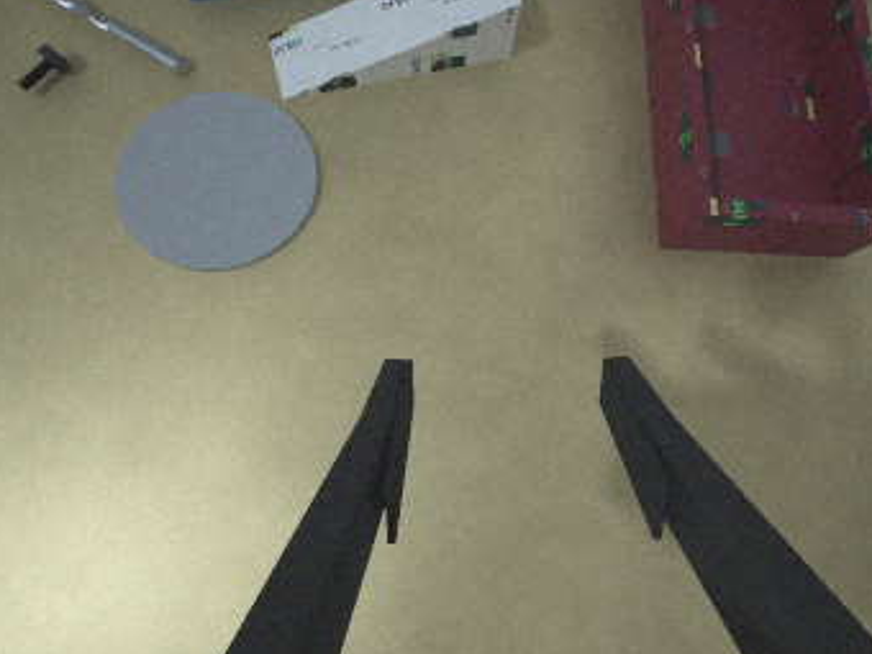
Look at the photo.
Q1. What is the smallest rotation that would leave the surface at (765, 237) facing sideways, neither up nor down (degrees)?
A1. 0 deg.

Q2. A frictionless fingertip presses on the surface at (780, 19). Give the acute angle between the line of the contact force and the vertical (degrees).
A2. 0 deg.

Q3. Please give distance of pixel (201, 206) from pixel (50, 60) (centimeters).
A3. 10.8 centimetres.

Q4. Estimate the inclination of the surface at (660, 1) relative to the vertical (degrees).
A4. 0 deg.

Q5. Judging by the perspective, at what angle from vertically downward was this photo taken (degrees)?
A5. 13 deg.

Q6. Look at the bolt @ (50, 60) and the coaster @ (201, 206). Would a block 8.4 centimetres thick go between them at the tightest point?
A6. No.

